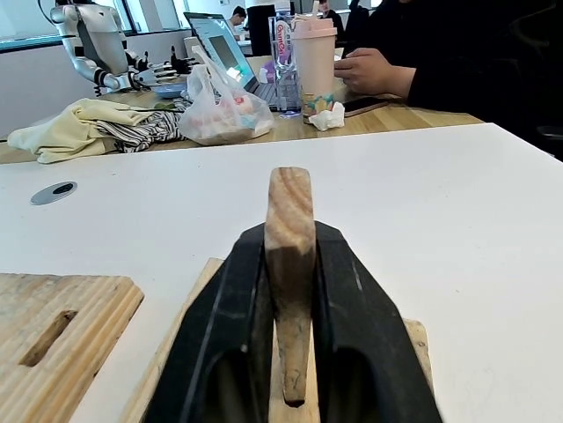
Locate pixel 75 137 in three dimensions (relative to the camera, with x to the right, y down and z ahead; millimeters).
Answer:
(-372, -147, 468)

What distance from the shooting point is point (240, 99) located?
1.582 feet

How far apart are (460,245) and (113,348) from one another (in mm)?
254

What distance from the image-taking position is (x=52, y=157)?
0.418m

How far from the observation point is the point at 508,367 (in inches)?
5.48

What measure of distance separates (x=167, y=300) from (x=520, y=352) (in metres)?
0.218

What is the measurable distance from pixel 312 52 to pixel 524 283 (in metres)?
0.461

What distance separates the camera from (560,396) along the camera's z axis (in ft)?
0.414

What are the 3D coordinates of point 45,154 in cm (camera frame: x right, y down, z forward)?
(-38.1, -10.4, 41.9)

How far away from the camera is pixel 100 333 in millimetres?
163

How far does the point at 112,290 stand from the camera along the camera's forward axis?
0.185m

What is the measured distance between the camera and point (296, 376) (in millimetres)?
102

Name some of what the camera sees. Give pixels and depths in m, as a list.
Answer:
- crossbar (288, 197): 0.077 m

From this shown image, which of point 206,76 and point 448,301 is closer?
point 448,301

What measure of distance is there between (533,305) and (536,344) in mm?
29

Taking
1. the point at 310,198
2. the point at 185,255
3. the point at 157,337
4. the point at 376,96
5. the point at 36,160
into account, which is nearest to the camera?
the point at 310,198

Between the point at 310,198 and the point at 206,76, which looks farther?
the point at 206,76

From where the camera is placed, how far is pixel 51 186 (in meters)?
0.352
